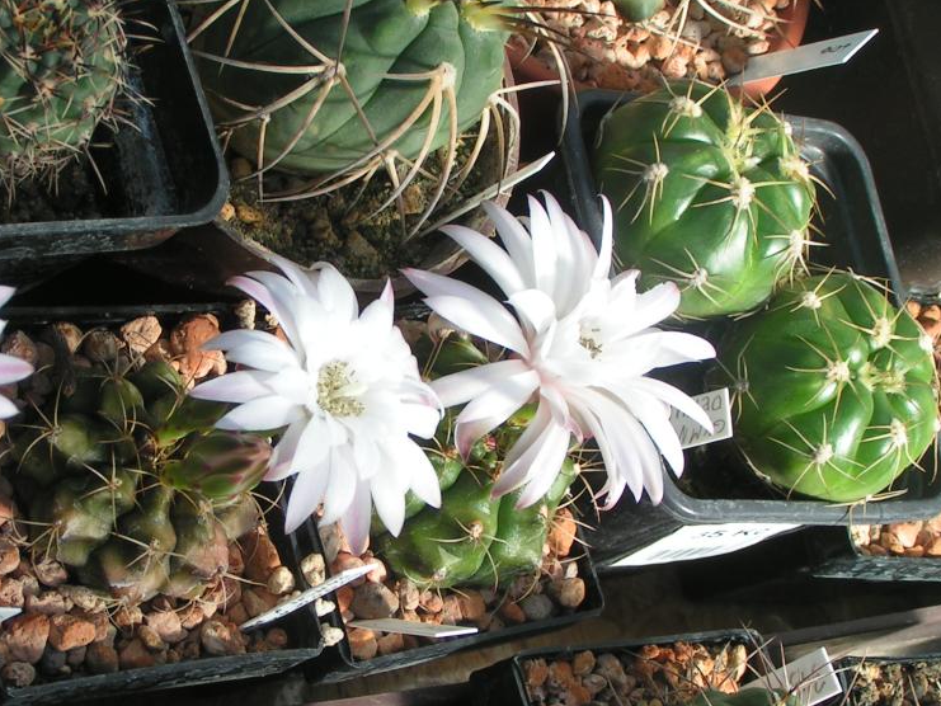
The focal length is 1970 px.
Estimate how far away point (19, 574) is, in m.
0.34
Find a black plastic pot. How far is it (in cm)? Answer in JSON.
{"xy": [175, 671], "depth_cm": 34.2}
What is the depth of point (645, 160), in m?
0.39
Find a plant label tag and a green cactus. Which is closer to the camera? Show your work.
Plant label tag: pixel (701, 542), depth ≈ 40.5 cm
Green cactus: pixel (19, 60), depth ≈ 31.5 cm
Compare the depths: 31.5 < 40.5
Answer: green cactus
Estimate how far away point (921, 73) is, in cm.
46.1
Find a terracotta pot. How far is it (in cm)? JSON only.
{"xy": [748, 90], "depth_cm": 44.5}
